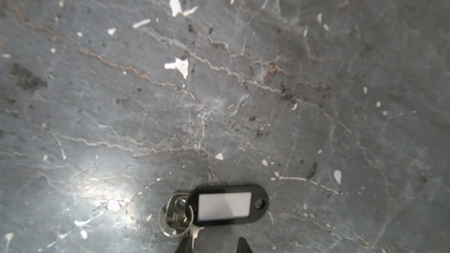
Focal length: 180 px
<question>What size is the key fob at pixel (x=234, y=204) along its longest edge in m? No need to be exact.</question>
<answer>That's around 0.05 meters.</answer>
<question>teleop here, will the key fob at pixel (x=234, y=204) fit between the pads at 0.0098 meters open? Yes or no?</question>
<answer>no</answer>
